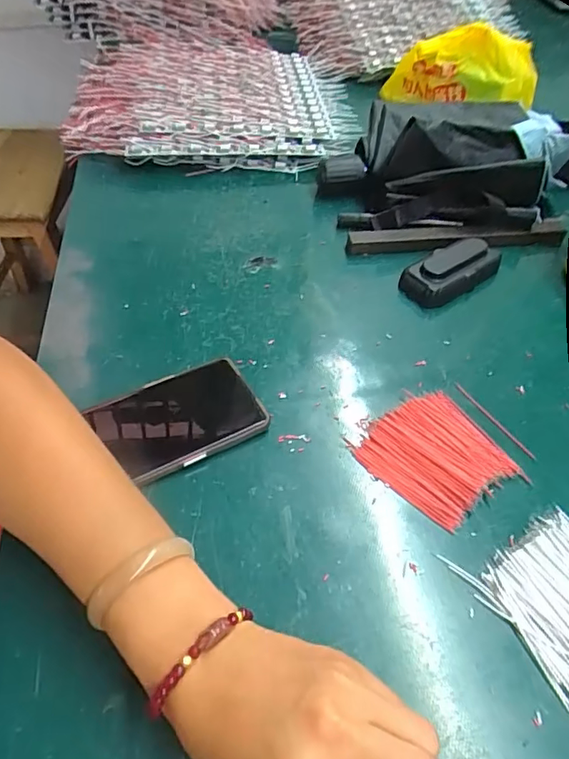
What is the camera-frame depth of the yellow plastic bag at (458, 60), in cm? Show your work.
Edges: (381, 87), (534, 96)
Actual span parallel to the image plane ≈ 20.9 cm
Span in pixels = √((534 - 381)² + (96 - 87)²) = 153 px
Focal length ≈ 520 px
Distance = focal length × actual span / span in pixels = 520 × 20.9 / 153 = 71.0 cm
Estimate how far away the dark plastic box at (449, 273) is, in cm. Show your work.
Edges: (406, 298), (496, 249)
Actual span parallel to the image plane ≈ 9.9 cm
Span in pixels = √((496 - 406)² + (298 - 249)²) = 102 px
Distance = focal length × actual span / span in pixels = 520 × 9.9 / 102 = 50.5 cm
